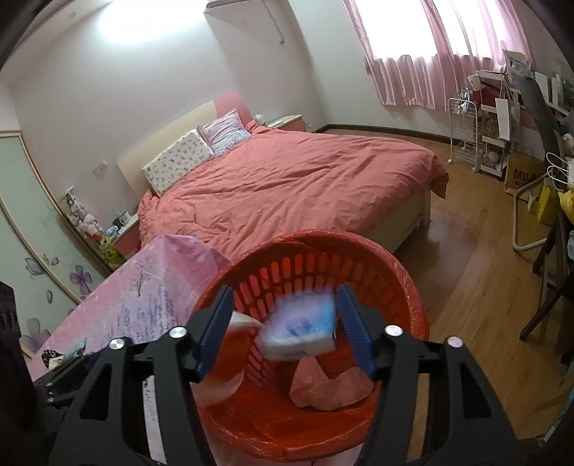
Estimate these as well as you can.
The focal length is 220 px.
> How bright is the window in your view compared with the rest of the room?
The window is very bright and washed out, much brighter than the rest of the room.
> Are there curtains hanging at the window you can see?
Yes, pink curtains are hanging at the window.
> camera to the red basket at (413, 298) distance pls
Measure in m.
Maybe 0.17m.
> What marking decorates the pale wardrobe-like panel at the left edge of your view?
Butterfly and flower designs
